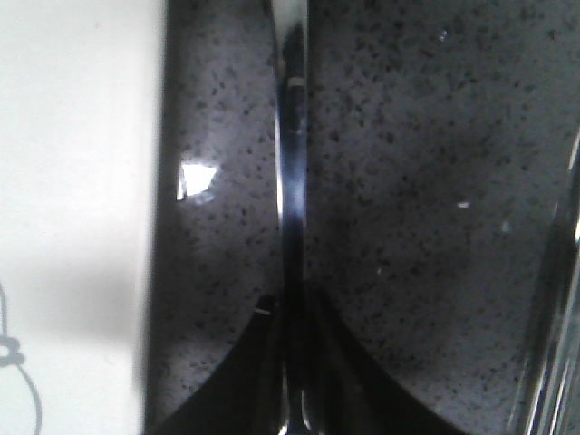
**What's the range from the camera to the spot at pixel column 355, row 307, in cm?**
12.8 cm

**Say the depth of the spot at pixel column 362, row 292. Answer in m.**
0.126 m

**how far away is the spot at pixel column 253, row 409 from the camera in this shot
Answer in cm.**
6.7 cm

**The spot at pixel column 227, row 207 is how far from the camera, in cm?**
11.8 cm

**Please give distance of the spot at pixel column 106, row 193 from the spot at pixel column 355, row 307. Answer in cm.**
7.4 cm

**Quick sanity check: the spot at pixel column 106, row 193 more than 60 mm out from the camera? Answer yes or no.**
yes

